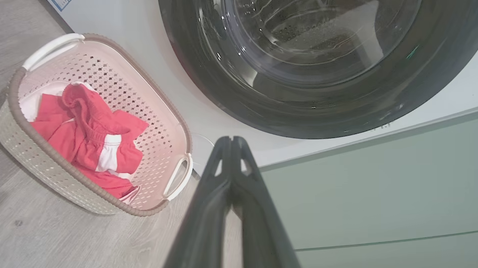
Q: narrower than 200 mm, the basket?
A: no
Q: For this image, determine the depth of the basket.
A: roughly 435 mm
